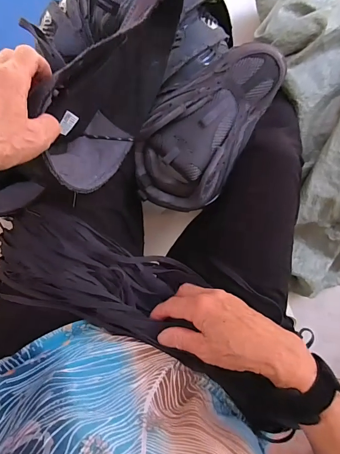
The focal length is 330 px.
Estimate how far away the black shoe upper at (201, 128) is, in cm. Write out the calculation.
Edges: (249, 43), (156, 205)
Real size ≈ 24.4 cm
Size in pixels = √((249 − 156)² + (205 − 43)²) = 187 px
Depth = focal length × real size / size in pixels = 330 × 24.4 / 187 = 43.1 cm
